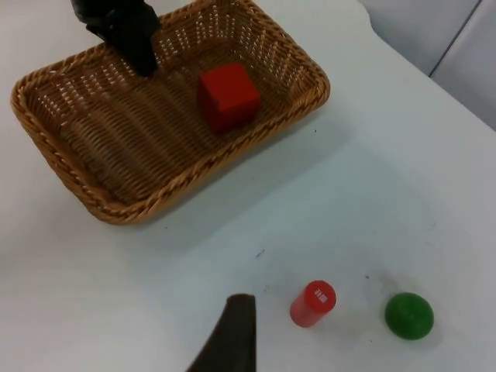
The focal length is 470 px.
What's the range from the camera to the red cylinder located at 314,304? (in inches) about 15.7 inches
depth of the green ball located at 410,315
(in inches) about 16.9 inches
Can the hand, opened 2 inches, get around the red cube located at 229,96? nope
What's the depth to the woven wicker basket located at 179,185? (in inches) about 17.2 inches
Depth of the red cube located at 229,96 from the viewer? (in inches) about 19.0 inches
